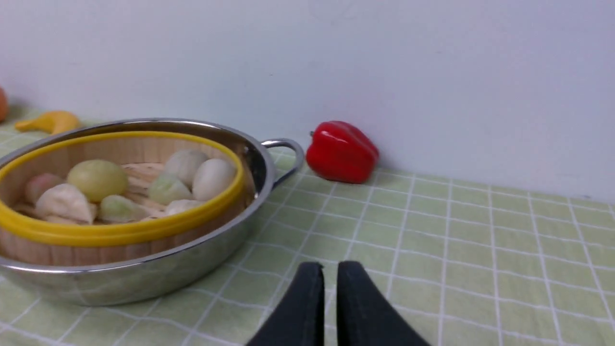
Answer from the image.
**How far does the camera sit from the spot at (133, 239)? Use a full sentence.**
The estimated depth of the spot at (133, 239) from the camera is 12.0 inches.

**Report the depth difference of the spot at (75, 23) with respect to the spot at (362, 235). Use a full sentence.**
Along the optical axis, the spot at (75, 23) is offset behind the spot at (362, 235) by 5.7 inches.

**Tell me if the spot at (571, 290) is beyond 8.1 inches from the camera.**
Yes

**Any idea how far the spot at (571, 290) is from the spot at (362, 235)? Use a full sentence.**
Taking depth into account, the spot at (571, 290) and the spot at (362, 235) are 7.2 inches apart.

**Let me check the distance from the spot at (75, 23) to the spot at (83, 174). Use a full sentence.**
Measured point to point, the spot at (75, 23) and the spot at (83, 174) are 11.7 inches apart.

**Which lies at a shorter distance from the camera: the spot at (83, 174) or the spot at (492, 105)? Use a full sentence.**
Checking the spot at (83, 174) against the spot at (492, 105), the one with less depth is the spot at (83, 174).

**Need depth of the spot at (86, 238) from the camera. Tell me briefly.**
The depth of the spot at (86, 238) is 11.6 inches.

